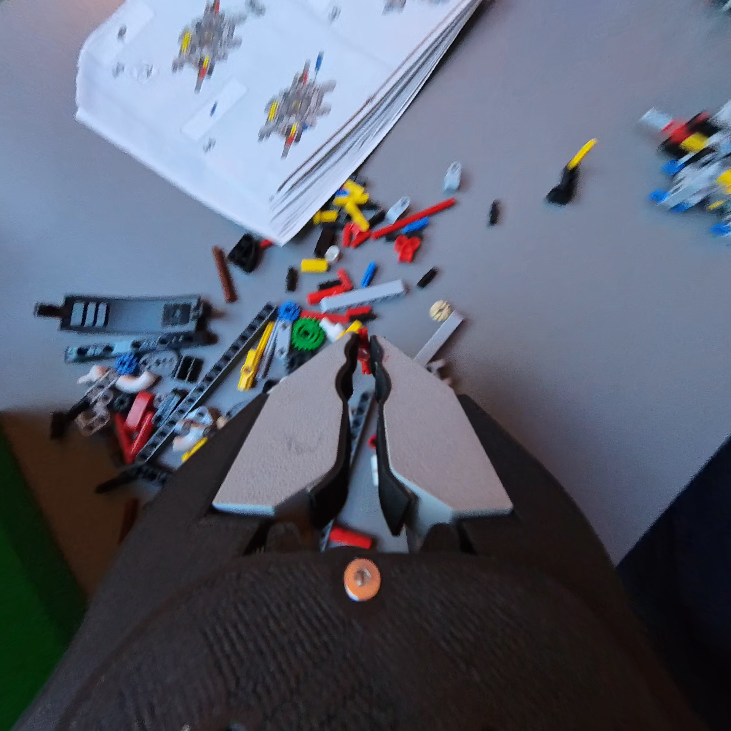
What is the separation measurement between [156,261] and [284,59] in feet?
0.567

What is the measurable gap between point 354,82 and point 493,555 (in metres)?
0.287

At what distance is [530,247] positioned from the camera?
0.211 meters

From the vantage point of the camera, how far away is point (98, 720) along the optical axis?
3.7 centimetres

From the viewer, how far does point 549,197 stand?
212 mm

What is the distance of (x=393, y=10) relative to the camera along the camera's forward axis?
0.222 m

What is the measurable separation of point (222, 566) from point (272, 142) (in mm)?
253

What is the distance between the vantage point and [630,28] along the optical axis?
0.781 ft

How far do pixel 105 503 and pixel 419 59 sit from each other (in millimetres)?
358

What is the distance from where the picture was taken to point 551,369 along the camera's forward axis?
198mm

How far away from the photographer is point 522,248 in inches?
8.29

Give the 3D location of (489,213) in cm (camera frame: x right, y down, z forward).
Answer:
(8.6, -10.5, 21.3)

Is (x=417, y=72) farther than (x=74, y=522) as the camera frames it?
Yes

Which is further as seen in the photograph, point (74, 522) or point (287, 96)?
point (287, 96)

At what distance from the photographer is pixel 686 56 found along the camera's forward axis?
0.235m

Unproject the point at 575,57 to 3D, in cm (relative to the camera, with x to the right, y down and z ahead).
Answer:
(16.0, -23.4, 23.3)

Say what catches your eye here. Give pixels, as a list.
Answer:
- small red pin [363, 356]

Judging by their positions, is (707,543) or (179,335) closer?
(179,335)
